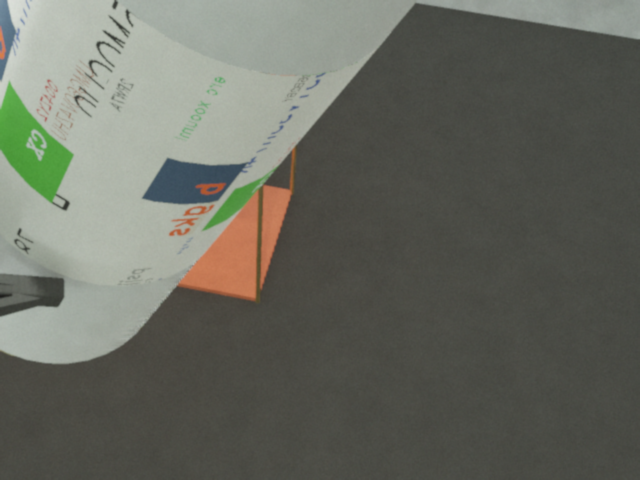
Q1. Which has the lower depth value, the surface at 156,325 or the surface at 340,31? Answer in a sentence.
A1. For the surface at 156,325 versus the surface at 340,31, closer to the camera is the surface at 340,31.

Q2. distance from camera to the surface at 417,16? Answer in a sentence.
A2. By my estimate, the surface at 417,16 is 7.7 feet from the camera.

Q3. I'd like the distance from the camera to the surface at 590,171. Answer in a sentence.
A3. Relative to the camera, the surface at 590,171 sits at a depth of 6.4 feet.

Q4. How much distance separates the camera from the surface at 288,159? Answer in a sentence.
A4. The surface at 288,159 lies at roughly 6.2 feet from the camera.

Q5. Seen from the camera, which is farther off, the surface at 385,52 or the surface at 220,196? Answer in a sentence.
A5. When the surface at 385,52 and the surface at 220,196 are compared by camera distance, the farther is the surface at 385,52.

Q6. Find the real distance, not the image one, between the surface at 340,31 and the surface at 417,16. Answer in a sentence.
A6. The direct distance between the surface at 340,31 and the surface at 417,16 works out to 7.4 feet.

